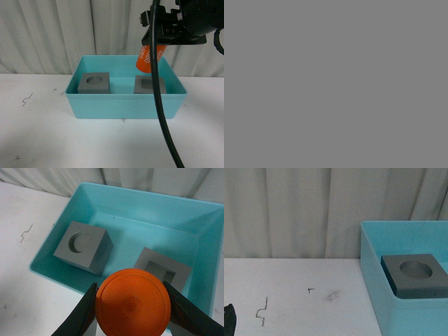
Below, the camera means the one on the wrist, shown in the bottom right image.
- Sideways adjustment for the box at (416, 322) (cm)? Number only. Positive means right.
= 12.7
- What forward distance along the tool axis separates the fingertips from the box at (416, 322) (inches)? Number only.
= 7.3
